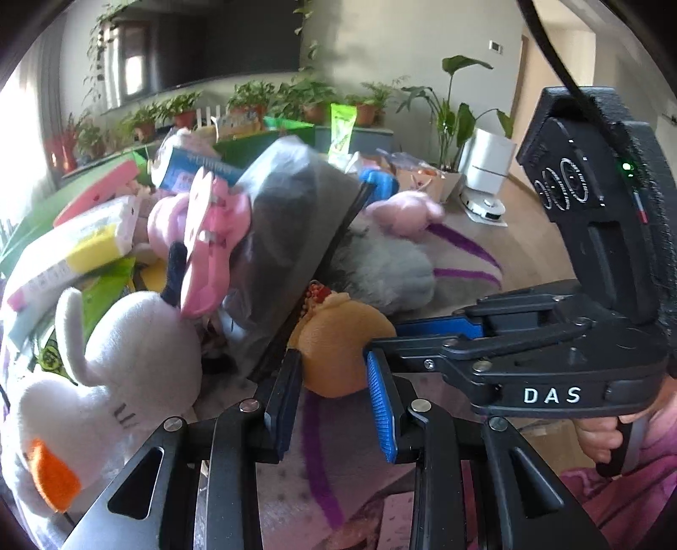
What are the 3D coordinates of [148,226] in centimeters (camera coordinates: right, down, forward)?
(-12.7, -4.1, 14.0)

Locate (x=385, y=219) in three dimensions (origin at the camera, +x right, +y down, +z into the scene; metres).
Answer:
(0.038, -0.052, 0.194)

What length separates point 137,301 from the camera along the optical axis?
9.3 centimetres

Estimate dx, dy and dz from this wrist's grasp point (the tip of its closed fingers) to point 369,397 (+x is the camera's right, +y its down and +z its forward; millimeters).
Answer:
(20, 30, 13)

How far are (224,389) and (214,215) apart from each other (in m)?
0.100

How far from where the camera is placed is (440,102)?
51.76 inches

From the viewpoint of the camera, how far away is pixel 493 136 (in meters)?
1.189

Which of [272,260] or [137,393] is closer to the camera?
[137,393]

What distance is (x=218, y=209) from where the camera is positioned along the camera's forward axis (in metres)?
0.114

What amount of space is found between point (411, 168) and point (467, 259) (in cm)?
125.1

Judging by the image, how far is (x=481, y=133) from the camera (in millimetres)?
1210

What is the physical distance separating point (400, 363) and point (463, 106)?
1.423 metres

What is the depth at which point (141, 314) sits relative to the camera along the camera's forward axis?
0.297ft

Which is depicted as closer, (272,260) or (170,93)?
(272,260)

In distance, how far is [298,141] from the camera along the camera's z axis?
0.152 m

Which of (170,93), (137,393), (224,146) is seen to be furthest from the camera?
(170,93)

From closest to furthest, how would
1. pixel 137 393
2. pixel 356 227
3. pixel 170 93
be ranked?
pixel 137 393
pixel 356 227
pixel 170 93

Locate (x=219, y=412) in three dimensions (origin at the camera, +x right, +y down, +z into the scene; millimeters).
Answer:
(-67, 71, 126)

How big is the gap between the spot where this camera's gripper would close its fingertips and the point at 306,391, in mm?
34

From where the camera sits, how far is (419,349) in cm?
10.9

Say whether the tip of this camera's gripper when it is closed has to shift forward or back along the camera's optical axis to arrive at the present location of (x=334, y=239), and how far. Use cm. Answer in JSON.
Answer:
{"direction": "forward", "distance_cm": 2.5}

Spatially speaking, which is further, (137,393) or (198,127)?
(198,127)

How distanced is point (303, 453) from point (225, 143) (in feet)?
1.206

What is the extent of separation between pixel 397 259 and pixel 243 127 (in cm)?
45.5

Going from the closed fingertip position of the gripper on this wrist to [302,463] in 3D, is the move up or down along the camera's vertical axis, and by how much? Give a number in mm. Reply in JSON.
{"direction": "down", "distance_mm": 57}

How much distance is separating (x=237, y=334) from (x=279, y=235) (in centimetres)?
5.5

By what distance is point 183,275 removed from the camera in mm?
104
